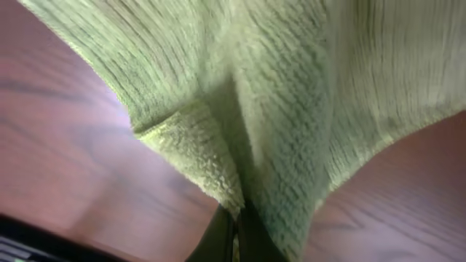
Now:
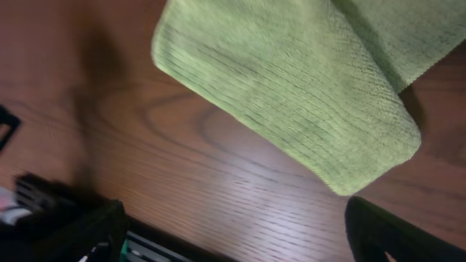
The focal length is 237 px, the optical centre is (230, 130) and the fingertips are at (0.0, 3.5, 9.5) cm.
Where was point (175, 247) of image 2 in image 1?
[31, 240]
